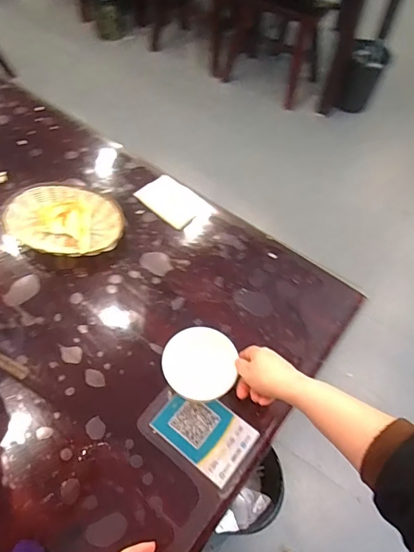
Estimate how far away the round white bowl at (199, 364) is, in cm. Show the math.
Edges: (161, 358), (237, 358)
Physical size ≈ 11.2 cm
Apparent size = 237 - 161 = 76 px
Focal length ≈ 420 px
Distance from the camera = focal length * physical size / apparent size = 420 * 11.2 / 76 = 61.9 cm
